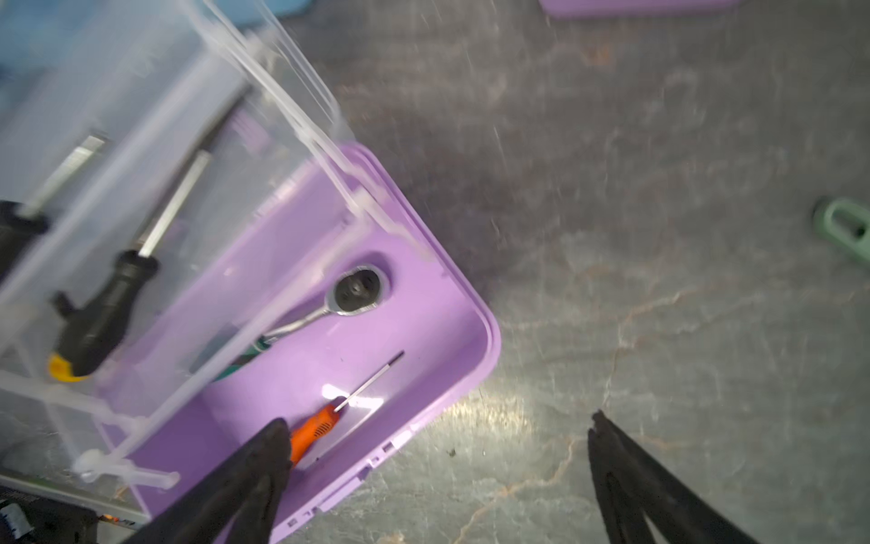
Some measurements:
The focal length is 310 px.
**In which lateral direction, left or right, does the orange screwdriver near (321, 422) sit relative to the gripper? Tell me briefly.**
I'd say left.

**How far forward until the jaws are level with the orange screwdriver near (321, 422)? Tell me briefly.**
11.0 centimeters from the fingertips.

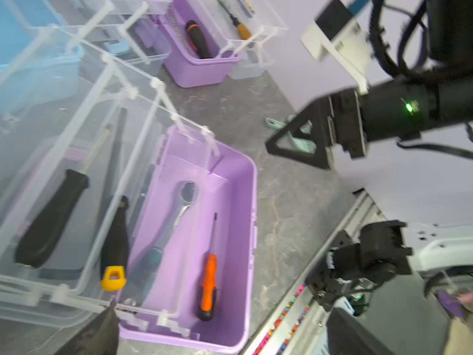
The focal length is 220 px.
**In which lateral direction, left or right, does the orange screwdriver near (207, 302) sit relative to the gripper? Tell me briefly.**
I'd say left.

**How far forward until the jaws are level with the orange screwdriver near (207, 302)? Tell me briefly.**
14.9 centimeters from the fingertips.

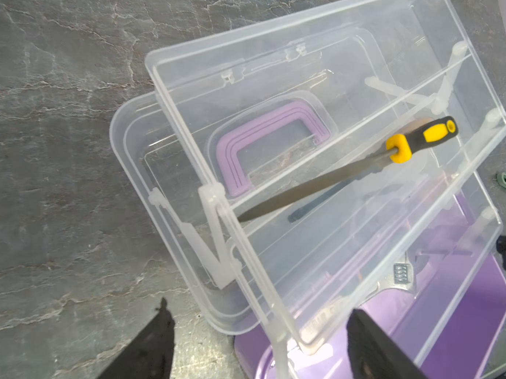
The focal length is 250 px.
**In which lateral direction, left or right, does the yellow-handled screwdriver near (434, 133) sit relative to the gripper? Tell me briefly.**
I'd say right.

**How far forward until the jaws are level with the purple handle near (254, 130)? Tell me briefly.**
18.2 centimeters from the fingertips.

